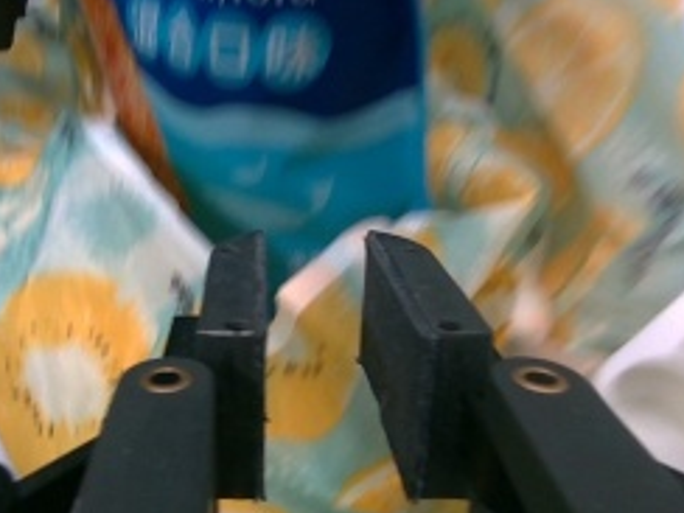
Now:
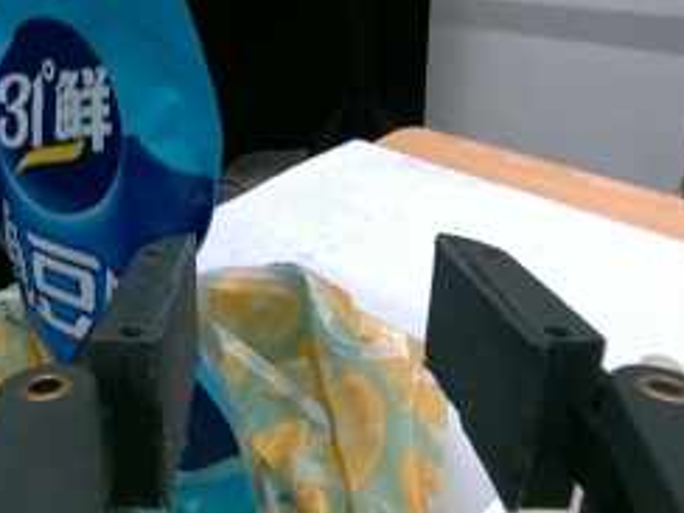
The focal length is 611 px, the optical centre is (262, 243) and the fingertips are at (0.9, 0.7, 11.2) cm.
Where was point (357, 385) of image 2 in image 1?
[571, 14]
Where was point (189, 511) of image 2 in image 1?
[314, 202]
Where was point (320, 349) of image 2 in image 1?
out of view
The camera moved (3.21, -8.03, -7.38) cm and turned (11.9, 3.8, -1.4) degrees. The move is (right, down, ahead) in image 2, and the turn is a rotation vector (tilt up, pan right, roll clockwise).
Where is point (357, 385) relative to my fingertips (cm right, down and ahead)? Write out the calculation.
In image 1: (571, 14)
Lens distortion: small
With the camera's turn undone = (571, 14) rotated by (-11.9, -3.8, 1.4) degrees = (511, 161)
Disparity in y = 161 - 385 = -224 px
Pixels from centre = 161 - 243 = -82 px
Depth = (focal length * move down - pixels from centre * move ahead) / disparity = (611 * (-8.03) - (-82) * (-7.38)) / (-224) = (-4906.33 - 605.16) / (-224) = -5511.49 / (-224) = 24.6 cm
Right of the camera = (x - centre x) * depth / focal length = (357 - 262) * 24.6 / 611 = 3.8 cm
Down from the camera = (y - centre y) * depth / focal length = (385 - 243) * 24.6 / 611 = 5.7 cm
From the fingertips = (right, down, depth) - fingertips = (3.8, 5.7, 24.6) - (0.9, 0.7, 11.2) = (2.9, 5.0, 13.4) cm
Is that point where the fingertips would close? no
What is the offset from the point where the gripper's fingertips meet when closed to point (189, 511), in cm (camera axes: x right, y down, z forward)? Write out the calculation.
In image 1: (314, 202)
Lens distortion: small
With the camera's turn undone = (314, 202) rotated by (-11.9, -3.8, 1.4) degrees = (273, 330)
Disparity in y = 330 - 511 = -181 px
Pixels from centre = 330 - 243 = 87 px
Depth = (focal length * move down - pixels from centre * move ahead) / disparity = (611 * (-8.03) - 87 * (-7.38)) / (-181) = (-4906.33 - (-642.06)) / (-181) = -4264.27 / (-181) = 23.6 cm
Right of the camera = (x - centre x) * depth / focal length = (189 - 262) * 23.6 / 611 = -2.8 cm
Down from the camera = (y - centre y) * depth / focal length = (511 - 243) * 23.6 / 611 = 10.4 cm
From the fingertips = (right, down, depth) - fingertips = (-2.8, 10.4, 23.6) - (0.9, 0.7, 11.2) = (-3.7, 9.7, 12.4) cm
Is that point where the fingertips would close? no
